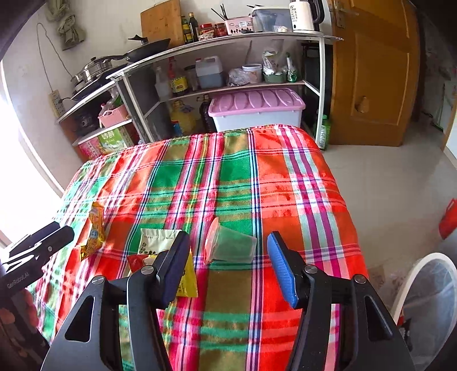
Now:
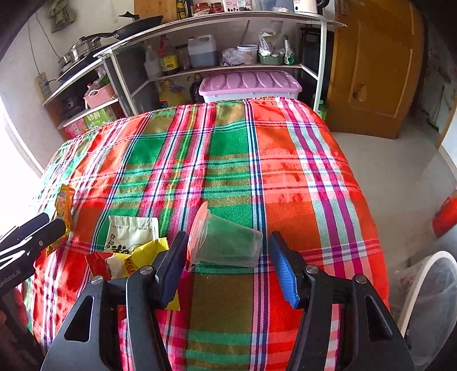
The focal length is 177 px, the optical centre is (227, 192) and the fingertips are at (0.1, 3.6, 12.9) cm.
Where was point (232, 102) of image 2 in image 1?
[237, 132]
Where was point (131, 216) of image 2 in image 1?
[159, 229]
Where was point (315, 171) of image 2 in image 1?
[303, 191]
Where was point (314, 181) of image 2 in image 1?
[302, 199]
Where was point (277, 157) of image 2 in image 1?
[272, 181]
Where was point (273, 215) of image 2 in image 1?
[267, 227]
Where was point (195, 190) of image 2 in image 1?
[209, 209]
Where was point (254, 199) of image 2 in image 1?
[253, 215]
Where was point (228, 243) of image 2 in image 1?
[234, 247]
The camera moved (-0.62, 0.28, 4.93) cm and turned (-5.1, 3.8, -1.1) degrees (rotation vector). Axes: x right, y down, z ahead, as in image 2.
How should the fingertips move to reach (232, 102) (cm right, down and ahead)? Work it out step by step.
In image 1: (237, 132)
Lens distortion: too large to triangulate
Estimated depth ≈ 24.0 cm
Right of the camera ≈ 0.8 cm
Down from the camera ≈ -13.4 cm
From the fingertips = (right, down, depth) − fingertips = (0.8, -13.4, 24.0) − (0.1, 3.6, 12.9) = (0.7, -17.0, 11.1) cm
If I closed now, would that point be between the fingertips? no
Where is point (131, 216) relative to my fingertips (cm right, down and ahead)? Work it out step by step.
In image 1: (159, 229)
Lens distortion: too large to triangulate
Estimated depth ≈ 13.6 cm
Right of the camera ≈ -8.3 cm
Down from the camera ≈ 2.1 cm
From the fingertips = (right, down, depth) − fingertips = (-8.3, 2.1, 13.6) − (0.1, 3.6, 12.9) = (-8.4, -1.5, 0.7) cm
If I closed now, would that point be between the fingertips? no
